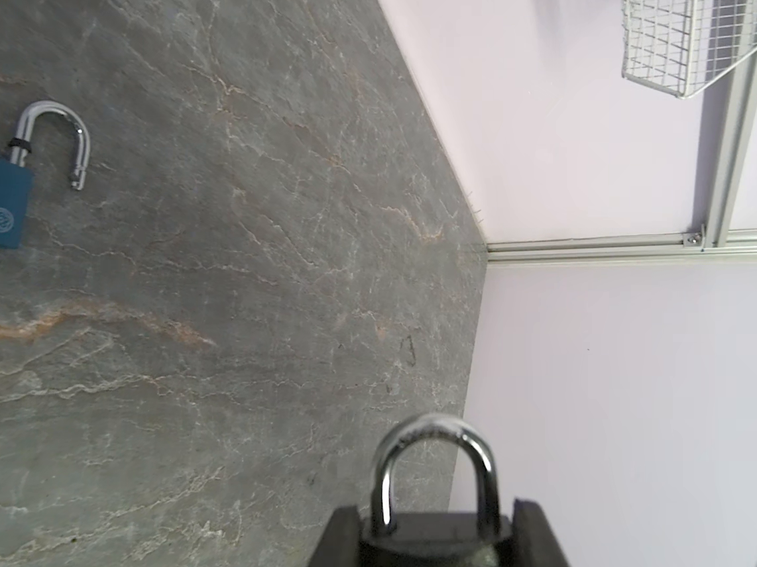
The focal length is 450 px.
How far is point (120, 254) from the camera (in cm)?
25.1
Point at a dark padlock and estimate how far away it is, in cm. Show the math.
Pixel: (433, 558)
Opposite edges: (360, 549), (510, 548)
Apparent size = √((510 - 360)² + (549 - 548)²) = 150 px
True size ≈ 2.8 cm
Distance = focal length · true size / apparent size = 450 · 2.8 / 150 = 8.4 cm
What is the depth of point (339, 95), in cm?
44.1
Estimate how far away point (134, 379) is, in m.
0.257
